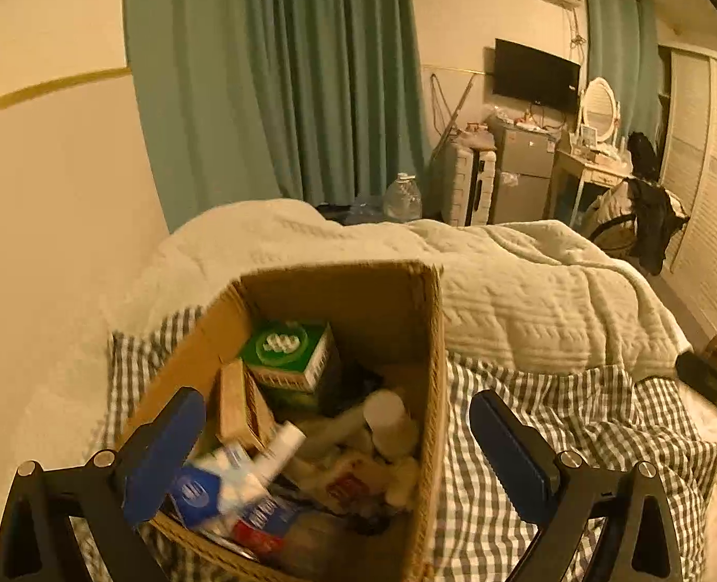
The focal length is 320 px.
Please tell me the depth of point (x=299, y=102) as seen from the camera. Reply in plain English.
In this image, the depth of point (x=299, y=102) is roughly 191.5 cm.
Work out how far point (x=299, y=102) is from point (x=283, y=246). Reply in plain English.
Going straight from point (x=299, y=102) to point (x=283, y=246) covers 178.1 cm.
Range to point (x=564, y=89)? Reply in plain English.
Looking through the camera, point (x=564, y=89) is about 157.9 cm away.
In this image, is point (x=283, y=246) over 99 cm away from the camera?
Nope
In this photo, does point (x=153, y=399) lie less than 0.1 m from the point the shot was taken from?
Nope
